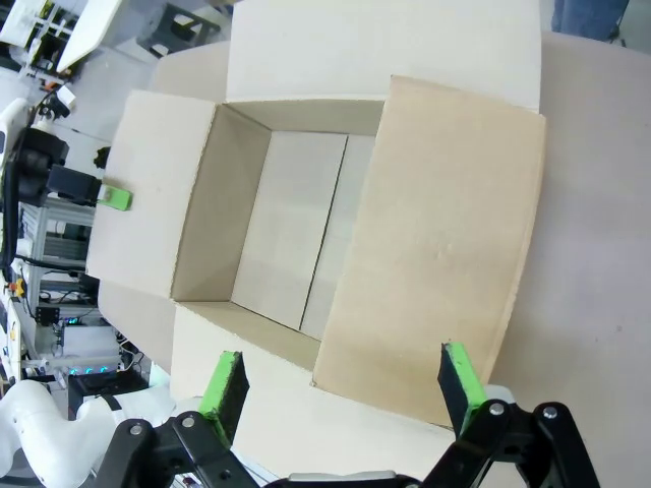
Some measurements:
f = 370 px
What's the distance from my viewpoint to pixel column 11, row 305?
Options: 15043 millimetres | 3295 millimetres | 1542 millimetres | 7041 millimetres
1542 millimetres
i need the depth for pixel column 420, row 358
Options: 247 millimetres | 70 millimetres | 132 millimetres
247 millimetres
How much is the distance from pixel column 559, row 305 to pixel column 11, row 305?
Options: 597 millimetres | 299 millimetres | 2383 millimetres | 1193 millimetres
2383 millimetres
what is distance of pixel column 559, row 305 to the camera
Options: 180 millimetres | 298 millimetres
298 millimetres
How much farther from the camera is pixel column 53, row 50 than pixel column 14, row 313?
Options: 6427 millimetres | 3276 millimetres | 1670 millimetres
1670 millimetres
